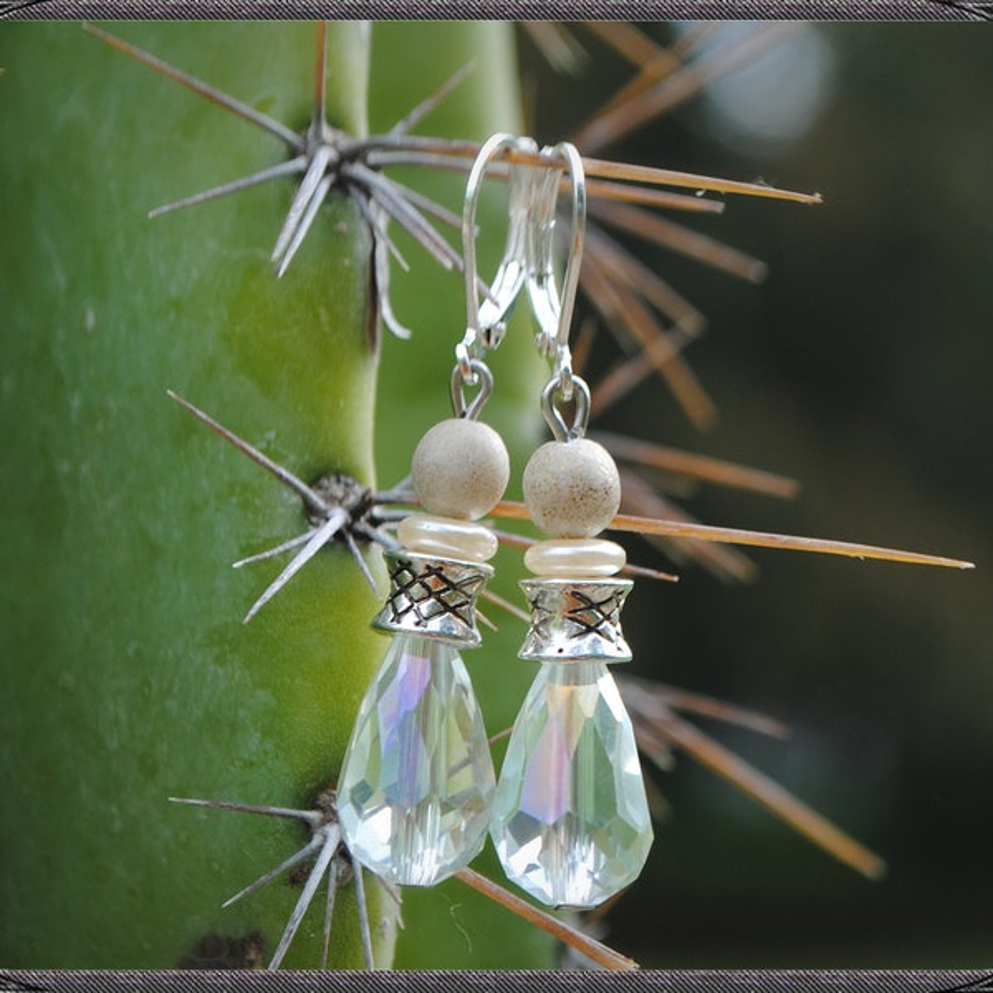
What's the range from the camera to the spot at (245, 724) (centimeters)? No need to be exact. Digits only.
15
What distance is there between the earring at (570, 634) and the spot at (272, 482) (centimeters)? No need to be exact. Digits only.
3
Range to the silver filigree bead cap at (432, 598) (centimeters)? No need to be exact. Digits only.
13
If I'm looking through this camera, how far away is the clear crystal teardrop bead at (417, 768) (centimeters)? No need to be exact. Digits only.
13
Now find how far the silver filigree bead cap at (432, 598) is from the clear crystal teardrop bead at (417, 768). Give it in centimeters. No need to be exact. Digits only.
1
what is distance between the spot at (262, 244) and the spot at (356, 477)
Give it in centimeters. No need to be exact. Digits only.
2
